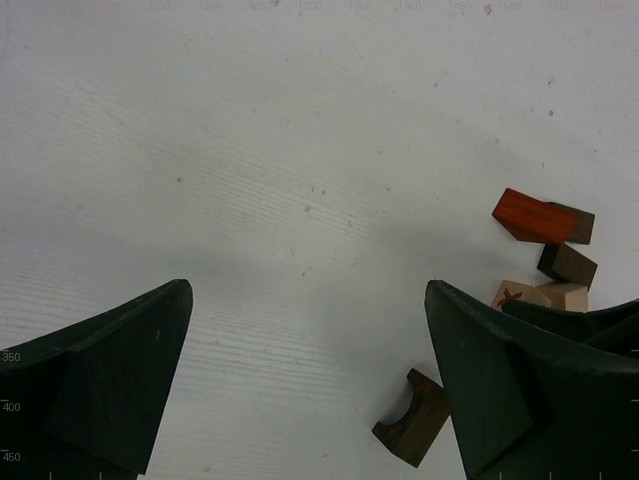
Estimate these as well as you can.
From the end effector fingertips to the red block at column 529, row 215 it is 26 cm.
